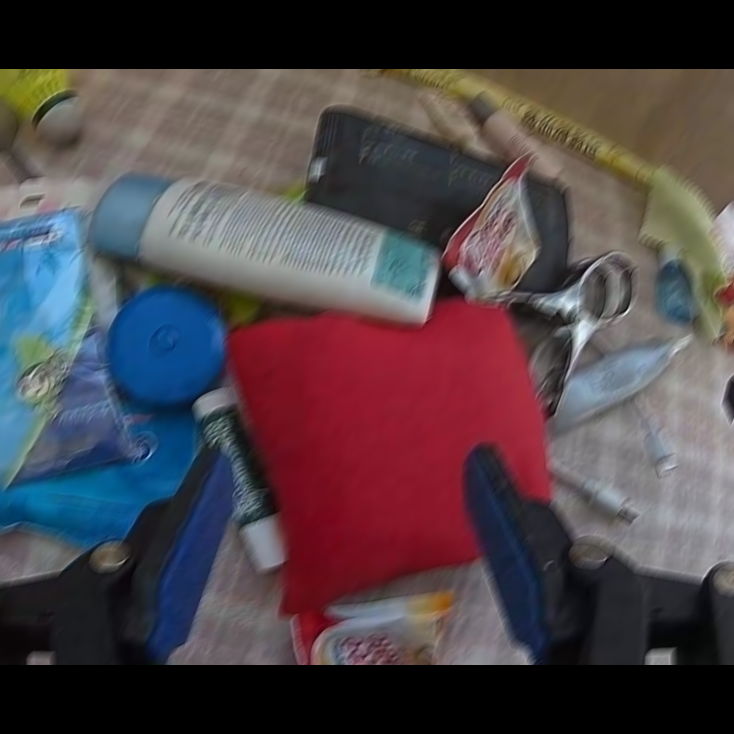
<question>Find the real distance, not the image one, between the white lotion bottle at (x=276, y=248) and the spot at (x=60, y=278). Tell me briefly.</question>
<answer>90 mm</answer>
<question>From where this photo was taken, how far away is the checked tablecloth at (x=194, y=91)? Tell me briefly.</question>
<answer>Depth: 241 mm.</answer>
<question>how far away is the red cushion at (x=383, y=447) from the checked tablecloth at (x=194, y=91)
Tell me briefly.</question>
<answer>About 219 mm.</answer>
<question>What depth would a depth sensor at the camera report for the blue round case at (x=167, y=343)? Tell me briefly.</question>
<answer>Close to 181 mm.</answer>
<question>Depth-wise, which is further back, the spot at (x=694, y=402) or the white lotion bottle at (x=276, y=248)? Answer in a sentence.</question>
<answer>The spot at (x=694, y=402) is farther.</answer>
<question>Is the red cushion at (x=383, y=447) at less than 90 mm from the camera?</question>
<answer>nope</answer>
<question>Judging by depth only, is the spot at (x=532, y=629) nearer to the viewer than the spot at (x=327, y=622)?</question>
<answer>yep</answer>
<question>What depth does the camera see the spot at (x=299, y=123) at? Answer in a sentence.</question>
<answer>The spot at (x=299, y=123) sits about 250 mm away.</answer>
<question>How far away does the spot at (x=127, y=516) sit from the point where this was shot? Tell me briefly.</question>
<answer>Looks like 165 mm.</answer>
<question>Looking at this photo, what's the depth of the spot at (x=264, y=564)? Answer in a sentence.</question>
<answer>It's roughly 170 mm from the lens.</answer>
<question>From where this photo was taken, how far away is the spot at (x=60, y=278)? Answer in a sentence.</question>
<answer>It's about 174 mm away.</answer>
